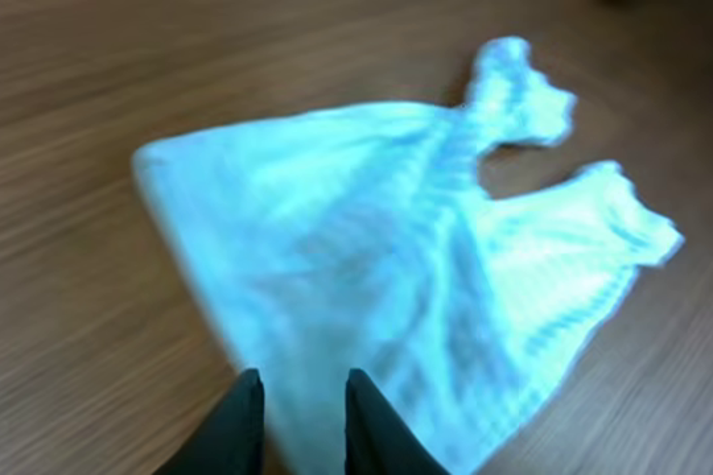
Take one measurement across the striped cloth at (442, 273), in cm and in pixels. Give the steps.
True size ≈ 18.9 cm
Edges: (350, 106), (524, 422)
Size in pixels = √((524 − 350)² + (422 − 106)²) = 361 px
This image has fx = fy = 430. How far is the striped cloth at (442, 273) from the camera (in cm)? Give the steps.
Depth = focal length × true size / size in pixels = 430 × 18.9 / 361 = 22.5 cm
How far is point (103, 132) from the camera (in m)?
0.190
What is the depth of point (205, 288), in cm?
18.3
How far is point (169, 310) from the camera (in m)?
0.175
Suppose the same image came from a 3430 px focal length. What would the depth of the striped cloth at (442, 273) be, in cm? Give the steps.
Depth = focal length × true size / size in pixels = 3430 × 18.9 / 361 = 179.6 cm
